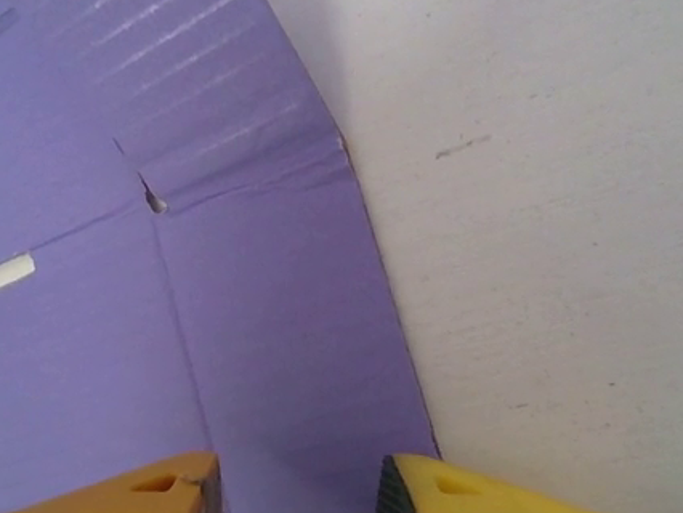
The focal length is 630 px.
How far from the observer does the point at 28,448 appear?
0.424ft

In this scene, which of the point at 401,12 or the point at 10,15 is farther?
the point at 10,15

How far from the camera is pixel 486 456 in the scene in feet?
0.302

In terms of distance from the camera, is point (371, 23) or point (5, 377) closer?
point (371, 23)

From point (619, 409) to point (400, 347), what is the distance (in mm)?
31

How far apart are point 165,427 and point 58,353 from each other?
1.17 inches

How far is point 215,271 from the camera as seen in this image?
10.9 cm

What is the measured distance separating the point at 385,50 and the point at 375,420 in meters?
0.057

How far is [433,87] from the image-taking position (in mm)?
94

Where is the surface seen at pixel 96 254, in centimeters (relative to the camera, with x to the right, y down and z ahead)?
(-4.8, 0.0, 12.0)

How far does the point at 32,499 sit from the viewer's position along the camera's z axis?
13.0 cm

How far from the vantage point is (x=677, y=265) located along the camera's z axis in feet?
0.269

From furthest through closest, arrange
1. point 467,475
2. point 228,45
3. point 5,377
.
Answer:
point 5,377 → point 228,45 → point 467,475

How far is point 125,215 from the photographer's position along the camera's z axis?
11.6 centimetres

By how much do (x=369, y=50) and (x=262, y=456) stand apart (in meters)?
0.069

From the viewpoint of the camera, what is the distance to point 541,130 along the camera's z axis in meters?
0.088

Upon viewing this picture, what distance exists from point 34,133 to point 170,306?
1.90 inches

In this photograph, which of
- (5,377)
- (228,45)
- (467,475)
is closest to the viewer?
(467,475)

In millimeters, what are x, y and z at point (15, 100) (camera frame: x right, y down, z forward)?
(-68, -33, 126)

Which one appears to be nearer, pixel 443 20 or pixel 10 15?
pixel 443 20

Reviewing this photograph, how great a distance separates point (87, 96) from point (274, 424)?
71 mm

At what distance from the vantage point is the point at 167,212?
11.3 centimetres

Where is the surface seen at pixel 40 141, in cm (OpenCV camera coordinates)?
(-6.2, -2.3, 12.4)
